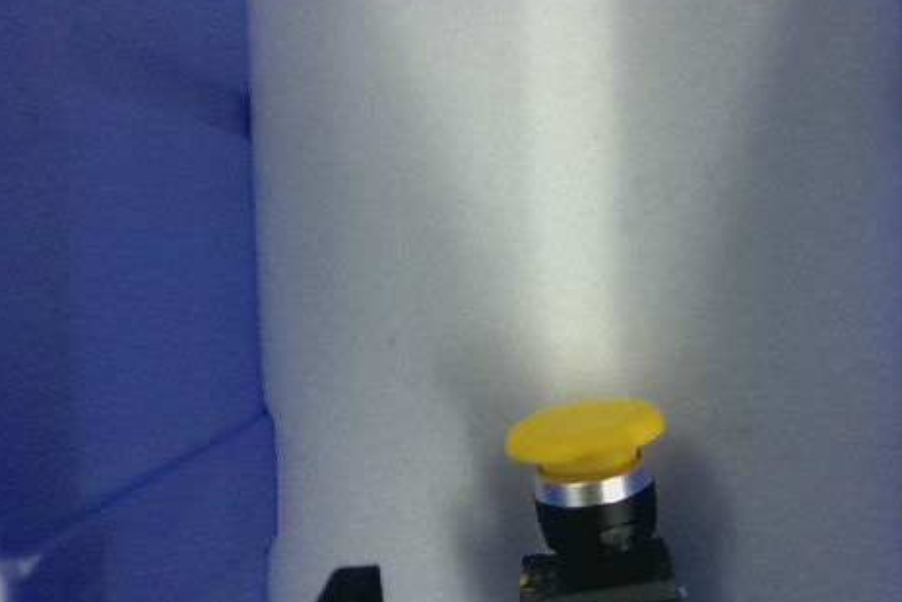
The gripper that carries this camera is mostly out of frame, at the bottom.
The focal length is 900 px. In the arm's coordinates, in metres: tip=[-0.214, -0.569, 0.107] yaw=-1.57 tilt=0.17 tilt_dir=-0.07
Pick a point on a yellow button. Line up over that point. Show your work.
Yellow button: at (592, 538)
Going straight down, the gripper lands at: (635, 518)
Error right in the picture ≈ -0.010 m
Error up in the picture ≈ -0.005 m
Picture right, in the arm's axes = (cos(yaw), sin(yaw)) = (cos(-1.57), sin(-1.57)) = (0.001, -1.000)
Picture up, in the arm's axes = (-sin(yaw), cos(yaw)) = (1.000, 0.001)
Move = error right × picture right + error up × picture up = -0.010 × (0.001, -1.000) + (-0.005) × (1.000, 0.001) = (-0.005, 0.010) m
New position = tip + move = (-0.214, -0.569) + (-0.005, 0.010) = (-0.219, -0.559) m
Distance to move = √((-0.005)² + 0.010²) = 0.011 m
Lined up before the move (within 0.02 m)? 0.011 < 0.02, so yes
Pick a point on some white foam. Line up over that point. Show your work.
White foam: at (582, 123)
Going straight down, the gripper lands at: (635, 518)
Error right in the picture ≈ -0.010 m
Error up in the picture ≈ 0.098 m
Picture right, in the arm's axes = (cos(yaw), sin(yaw)) = (cos(-1.57), sin(-1.57)) = (0.001, -1.000)
Picture up, in the arm's axes = (-sin(yaw), cos(yaw)) = (1.000, 0.001)
Move = error right × picture right + error up × picture up = -0.010 × (0.001, -1.000) + 0.098 × (1.000, 0.001) = (0.098, 0.010) m
New position = tip + move = (-0.214, -0.569) + (0.098, 0.010) = (-0.116, -0.559) m
Distance to move = √(0.098² + 0.010²) = 0.099 m
Lined up before the move (within 0.02 m)? 0.099 ≥ 0.02, so no
